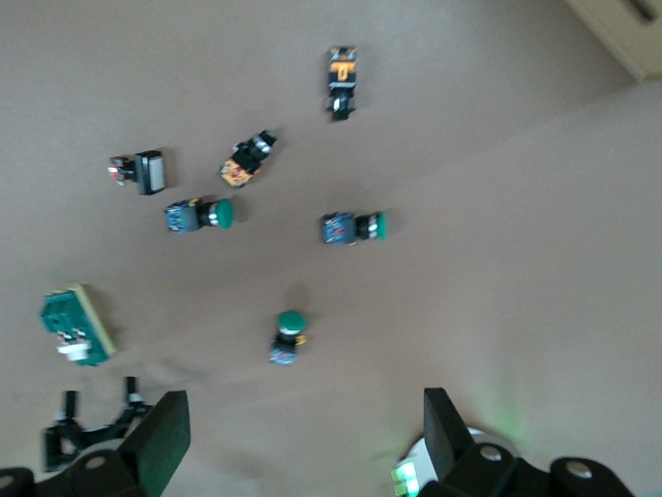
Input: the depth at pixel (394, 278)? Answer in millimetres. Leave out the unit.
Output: 561
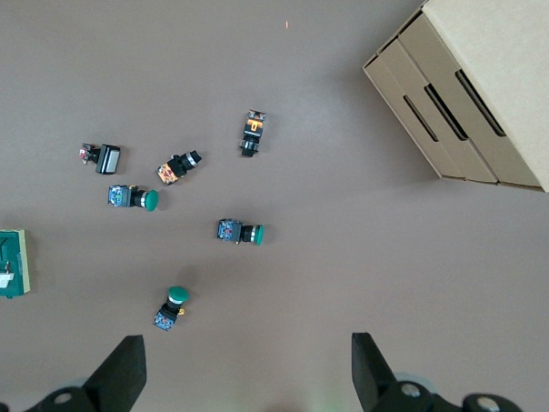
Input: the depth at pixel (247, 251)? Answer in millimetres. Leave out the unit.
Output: 651
